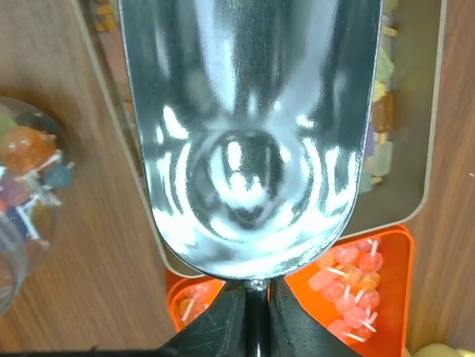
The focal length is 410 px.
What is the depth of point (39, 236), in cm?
22.4
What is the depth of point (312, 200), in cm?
10.7
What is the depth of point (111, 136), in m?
0.263
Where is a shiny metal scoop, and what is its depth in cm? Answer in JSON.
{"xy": [250, 72], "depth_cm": 9.0}
